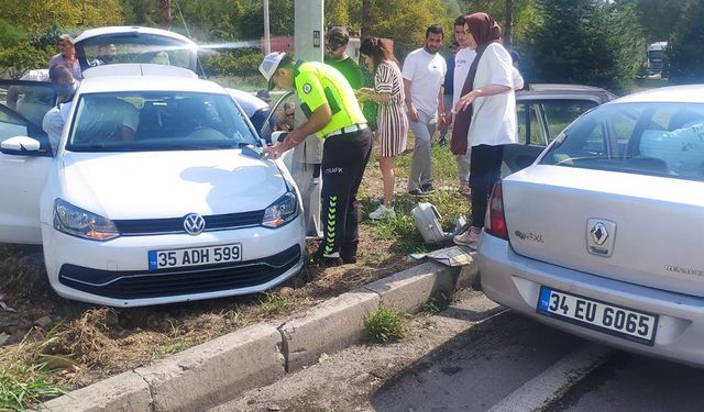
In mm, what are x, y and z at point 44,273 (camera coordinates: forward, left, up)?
(4477, 2139, -467)

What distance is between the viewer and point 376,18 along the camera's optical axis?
135ft

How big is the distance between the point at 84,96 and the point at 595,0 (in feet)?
53.8

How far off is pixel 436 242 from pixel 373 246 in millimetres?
517

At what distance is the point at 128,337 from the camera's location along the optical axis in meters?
3.62

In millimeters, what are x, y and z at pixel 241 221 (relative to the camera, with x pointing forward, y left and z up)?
(4059, 697, -97)

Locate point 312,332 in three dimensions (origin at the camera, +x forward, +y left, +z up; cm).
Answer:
(367, 22, -72)

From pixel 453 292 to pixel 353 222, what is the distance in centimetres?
90

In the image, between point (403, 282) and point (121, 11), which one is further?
point (121, 11)

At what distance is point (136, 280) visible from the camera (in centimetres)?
377

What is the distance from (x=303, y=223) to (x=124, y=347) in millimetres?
1502

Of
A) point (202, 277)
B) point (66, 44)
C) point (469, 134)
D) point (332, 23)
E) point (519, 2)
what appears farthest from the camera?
point (332, 23)

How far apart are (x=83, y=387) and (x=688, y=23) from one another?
26967 mm

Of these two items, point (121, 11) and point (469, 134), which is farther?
point (121, 11)

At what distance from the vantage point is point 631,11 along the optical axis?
19.3m

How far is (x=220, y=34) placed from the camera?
5516cm

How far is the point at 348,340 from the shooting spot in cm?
388

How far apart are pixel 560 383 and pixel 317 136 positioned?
8.82 feet

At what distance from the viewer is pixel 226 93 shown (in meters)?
5.51

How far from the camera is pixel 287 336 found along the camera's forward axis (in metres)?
3.56

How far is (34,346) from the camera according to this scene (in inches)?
133

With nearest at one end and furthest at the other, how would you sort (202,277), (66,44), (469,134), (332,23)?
(202,277), (469,134), (66,44), (332,23)

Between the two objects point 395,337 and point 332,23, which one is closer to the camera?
point 395,337
